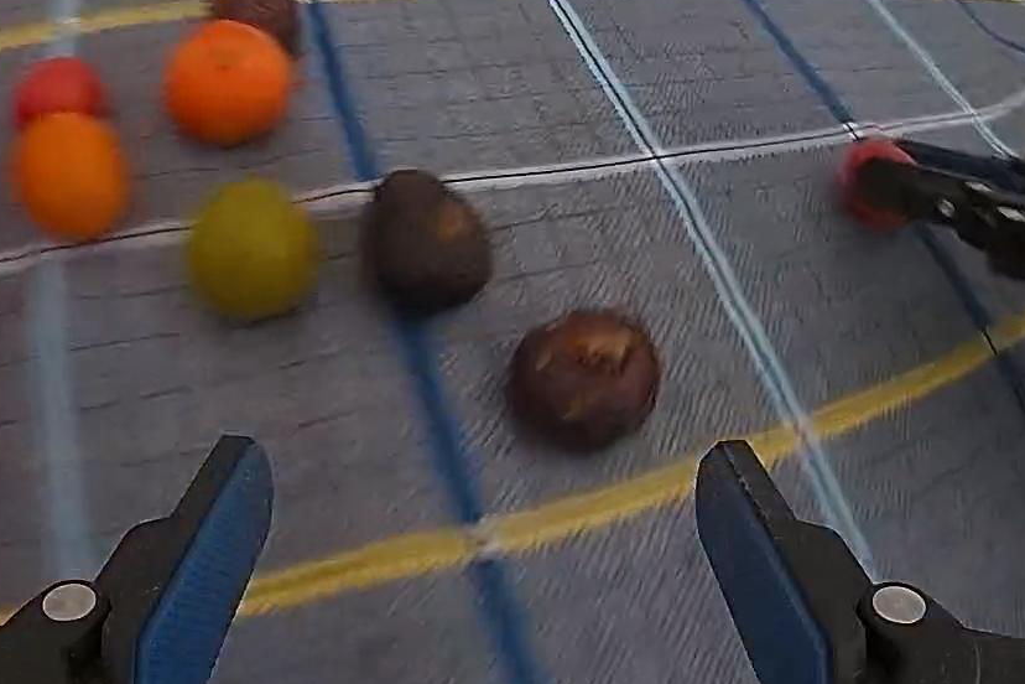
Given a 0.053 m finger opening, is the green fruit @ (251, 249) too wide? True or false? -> False.
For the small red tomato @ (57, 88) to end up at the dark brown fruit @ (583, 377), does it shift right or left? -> Right.
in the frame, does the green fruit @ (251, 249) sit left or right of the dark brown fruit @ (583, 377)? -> Left.
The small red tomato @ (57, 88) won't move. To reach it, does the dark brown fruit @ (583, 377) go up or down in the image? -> Up.
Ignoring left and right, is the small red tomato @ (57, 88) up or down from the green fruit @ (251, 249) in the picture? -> Up.
